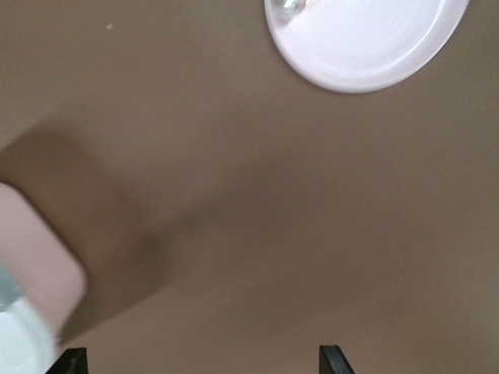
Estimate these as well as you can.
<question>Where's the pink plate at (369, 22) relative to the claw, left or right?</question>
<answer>Right, no doubt.</answer>
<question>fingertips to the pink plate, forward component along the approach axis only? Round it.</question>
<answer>Still 24 centimetres.</answer>
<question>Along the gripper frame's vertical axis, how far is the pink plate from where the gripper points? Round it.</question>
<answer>Go 22 centimetres up.</answer>
